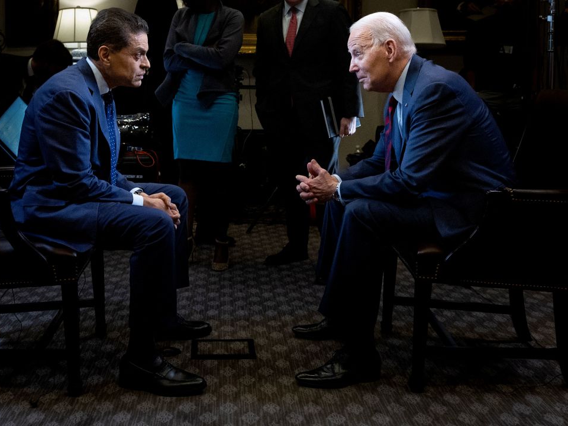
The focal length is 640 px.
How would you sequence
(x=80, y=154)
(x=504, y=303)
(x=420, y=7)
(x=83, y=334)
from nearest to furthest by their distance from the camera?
(x=80, y=154)
(x=83, y=334)
(x=504, y=303)
(x=420, y=7)

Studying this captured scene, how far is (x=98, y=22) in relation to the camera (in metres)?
2.27

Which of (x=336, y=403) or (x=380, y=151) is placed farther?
(x=380, y=151)

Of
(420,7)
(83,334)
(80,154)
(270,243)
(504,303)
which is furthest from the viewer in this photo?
(420,7)

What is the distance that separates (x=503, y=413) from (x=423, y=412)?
25cm

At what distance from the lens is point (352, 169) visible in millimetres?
2724

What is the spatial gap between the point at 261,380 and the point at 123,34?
132 cm

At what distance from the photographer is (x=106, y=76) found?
233 centimetres

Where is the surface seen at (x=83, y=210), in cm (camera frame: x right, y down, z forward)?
(-67, -1, 212)

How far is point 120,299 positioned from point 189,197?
2.72ft

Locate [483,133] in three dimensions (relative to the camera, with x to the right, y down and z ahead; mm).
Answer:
(681, -272, 2232)

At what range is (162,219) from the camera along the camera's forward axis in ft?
6.98

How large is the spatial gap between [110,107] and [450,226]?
1331 millimetres

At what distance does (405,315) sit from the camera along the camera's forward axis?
2.99 meters

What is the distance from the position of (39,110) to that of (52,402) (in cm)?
95

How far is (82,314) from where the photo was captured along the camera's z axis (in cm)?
286

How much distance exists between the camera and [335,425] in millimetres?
1947

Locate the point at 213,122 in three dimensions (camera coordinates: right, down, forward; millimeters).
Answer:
(-404, -516, 3645)

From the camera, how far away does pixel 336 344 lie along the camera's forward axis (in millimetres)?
2596

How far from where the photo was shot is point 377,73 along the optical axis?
240 centimetres

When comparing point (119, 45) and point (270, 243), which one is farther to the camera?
point (270, 243)

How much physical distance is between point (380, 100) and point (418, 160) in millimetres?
3729

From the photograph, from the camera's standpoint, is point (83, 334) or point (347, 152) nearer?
point (83, 334)
